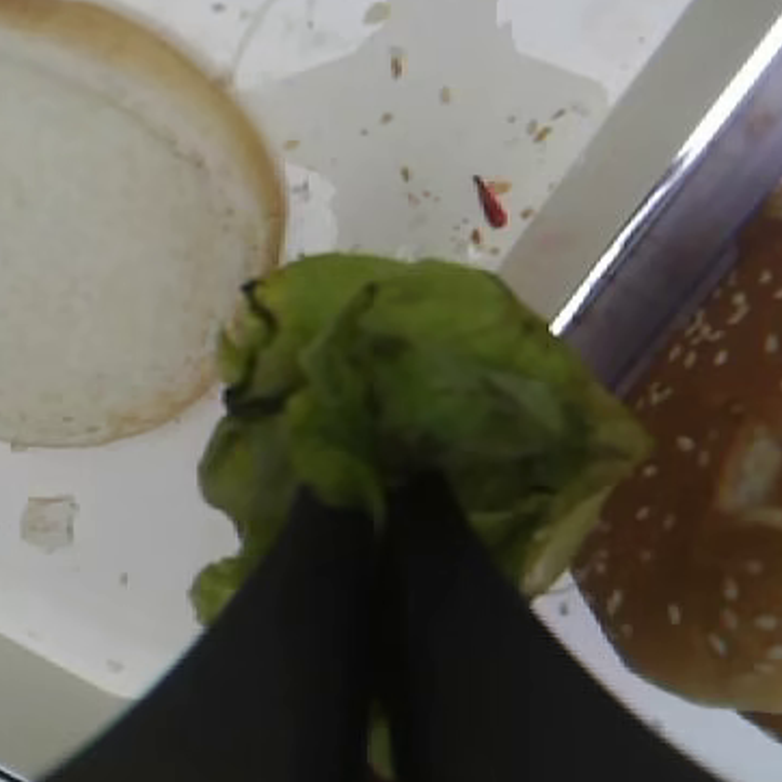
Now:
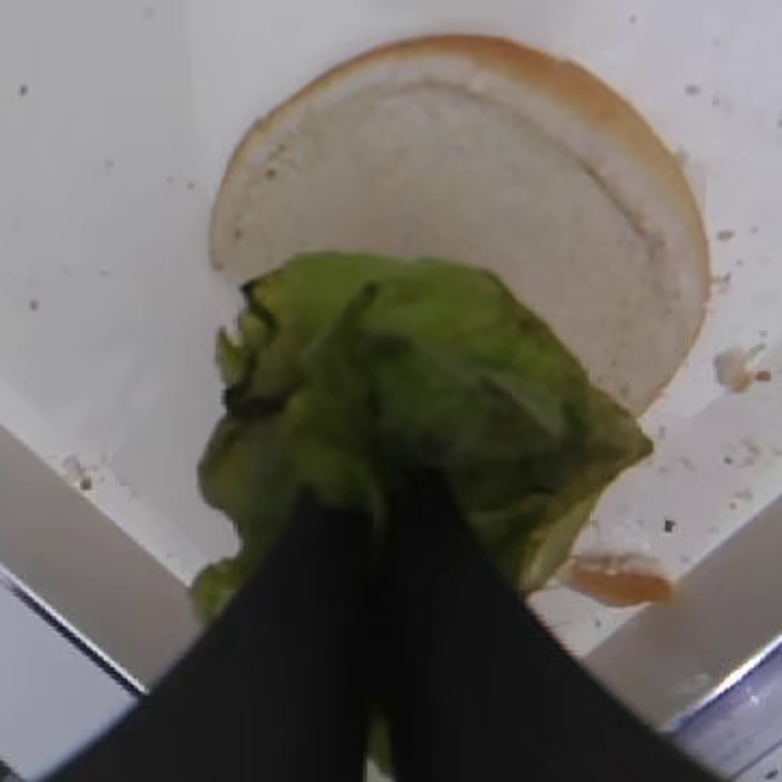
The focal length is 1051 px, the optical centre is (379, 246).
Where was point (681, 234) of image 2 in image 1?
[219, 152]
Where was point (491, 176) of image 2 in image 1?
[25, 129]
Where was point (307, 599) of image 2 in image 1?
on the gripper
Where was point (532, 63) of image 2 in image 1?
[36, 10]
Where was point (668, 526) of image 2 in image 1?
hidden
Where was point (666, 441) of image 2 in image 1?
hidden
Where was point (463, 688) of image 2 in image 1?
on the gripper
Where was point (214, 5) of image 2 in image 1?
out of view
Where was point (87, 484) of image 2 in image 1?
out of view
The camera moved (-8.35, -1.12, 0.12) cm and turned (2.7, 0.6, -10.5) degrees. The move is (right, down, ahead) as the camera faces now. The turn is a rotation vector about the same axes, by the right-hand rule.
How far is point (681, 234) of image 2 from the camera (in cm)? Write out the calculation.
Same point in image 1: (219, 152)
Lens distortion: small
Without the rotation = (219, 152) rotated by (-2.7, -0.6, 10.5) degrees = (224, 173)
Disparity in x = 224 − 681 = -457 px
Pixels from centre = 224 − 379 = -155 px
Depth = (focal length × move right − pixels from centre × move ahead) / disparity = (1051 × (-8.35) − (-155) × 0.12) / (-457) = (-8775.85 − (-18.6)) / (-457) = -8757.25 / (-457) = 19.2 cm
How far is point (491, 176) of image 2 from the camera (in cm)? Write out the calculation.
Same point in image 1: (25, 129)
Lens distortion: small
Without the rotation = (25, 129) rotated by (-2.7, -0.6, 10.5) degrees = (37, 115)
Disparity in x = 37 − 491 = -454 px
Pixels from centre = 37 − 379 = -342 px
Depth = (focal length × move right − pixels from centre × move ahead) / disparity = (1051 × (-8.35) − (-342) × 0.12) / (-454) = (-8775.85 − (-41.04)) / (-454) = -8734.81 / (-454) = 19.2 cm
